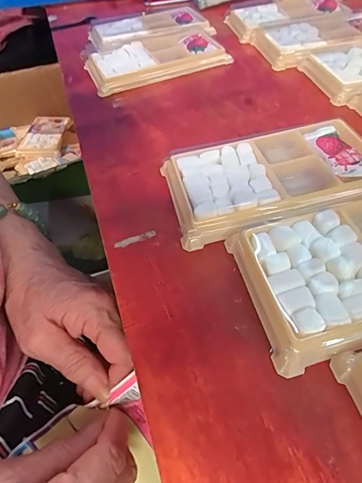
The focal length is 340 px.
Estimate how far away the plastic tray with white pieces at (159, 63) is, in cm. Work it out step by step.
Edges: (90, 77), (218, 43)
True size ≈ 13.8 cm
Size in the image = sqrt((218 - 90)^2 + (77 - 43)^2) = 132 px
Distance = focal length * true size / size in the image = 340 * 13.8 / 132 = 35.5 cm
